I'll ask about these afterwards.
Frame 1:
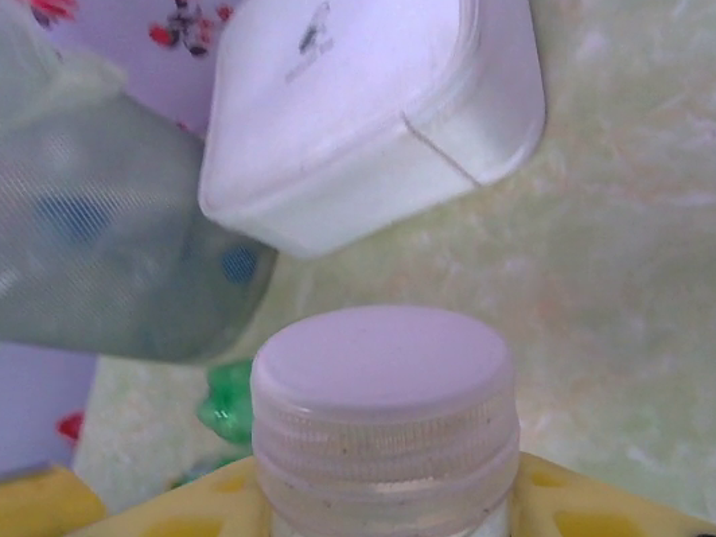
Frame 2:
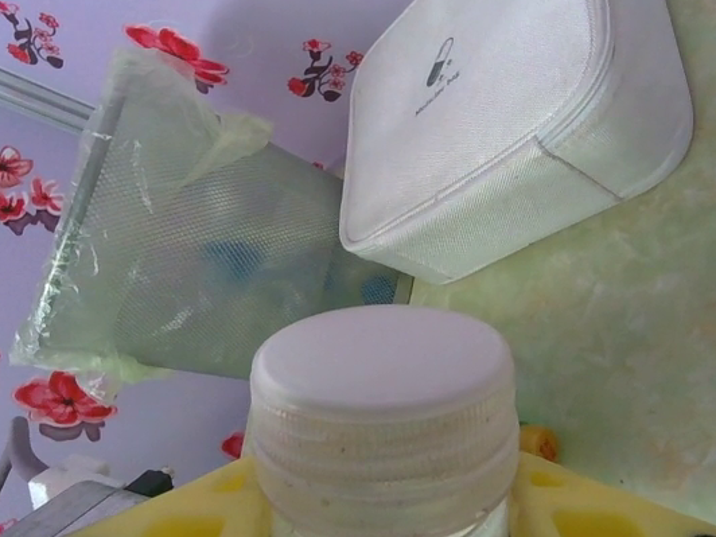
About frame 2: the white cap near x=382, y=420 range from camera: 6.1 centimetres.
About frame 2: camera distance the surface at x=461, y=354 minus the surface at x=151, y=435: -65.7 centimetres.
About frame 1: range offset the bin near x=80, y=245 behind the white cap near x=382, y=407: 30.7 centimetres.
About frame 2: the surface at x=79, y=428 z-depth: 68.8 centimetres.
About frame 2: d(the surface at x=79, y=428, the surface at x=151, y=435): 9.1 centimetres.
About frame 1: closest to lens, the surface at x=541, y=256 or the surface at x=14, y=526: The surface at x=14, y=526.
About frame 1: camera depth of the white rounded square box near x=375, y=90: 31.0 centimetres.
